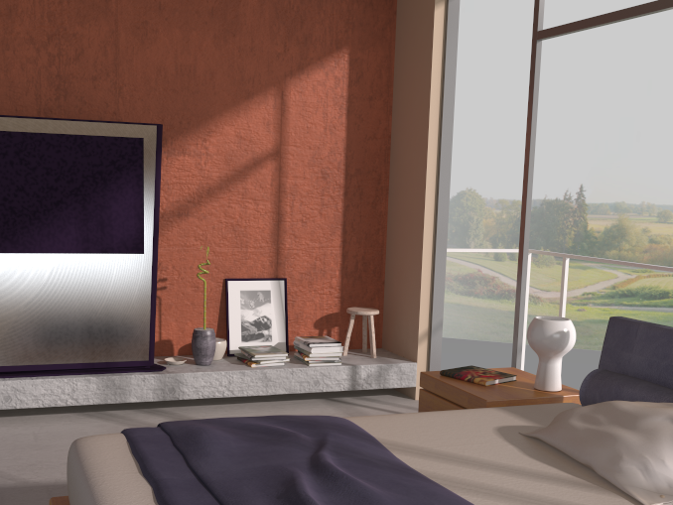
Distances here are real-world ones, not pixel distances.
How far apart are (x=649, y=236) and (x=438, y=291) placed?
1700 cm

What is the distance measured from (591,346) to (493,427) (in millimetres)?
19793

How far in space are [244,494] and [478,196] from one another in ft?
68.6

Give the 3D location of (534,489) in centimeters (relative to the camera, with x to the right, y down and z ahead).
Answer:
(62, 74, 273)

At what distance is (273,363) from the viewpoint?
593cm

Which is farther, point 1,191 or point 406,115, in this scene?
point 406,115

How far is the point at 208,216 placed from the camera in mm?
6176

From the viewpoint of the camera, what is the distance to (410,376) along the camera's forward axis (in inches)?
246

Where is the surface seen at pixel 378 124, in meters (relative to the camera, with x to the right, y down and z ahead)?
(0.31, -0.95, 6.62)

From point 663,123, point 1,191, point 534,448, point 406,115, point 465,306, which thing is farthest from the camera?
point 465,306

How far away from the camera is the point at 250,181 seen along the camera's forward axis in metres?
6.27

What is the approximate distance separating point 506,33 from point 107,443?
2103cm

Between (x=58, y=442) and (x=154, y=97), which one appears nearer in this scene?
(x=58, y=442)

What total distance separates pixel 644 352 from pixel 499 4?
20120mm

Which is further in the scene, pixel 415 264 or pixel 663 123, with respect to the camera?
pixel 663 123

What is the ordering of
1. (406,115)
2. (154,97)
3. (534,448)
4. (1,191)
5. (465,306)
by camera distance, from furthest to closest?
(465,306) > (406,115) > (154,97) > (1,191) > (534,448)

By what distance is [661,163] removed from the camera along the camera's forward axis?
21.6 m

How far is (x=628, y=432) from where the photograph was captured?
293 cm

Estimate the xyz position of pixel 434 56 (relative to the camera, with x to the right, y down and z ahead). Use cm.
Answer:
(66, -133, 611)

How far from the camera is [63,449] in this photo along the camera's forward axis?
4754 millimetres

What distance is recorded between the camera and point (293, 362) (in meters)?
6.08

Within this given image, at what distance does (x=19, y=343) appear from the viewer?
528 centimetres

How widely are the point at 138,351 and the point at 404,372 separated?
188 centimetres
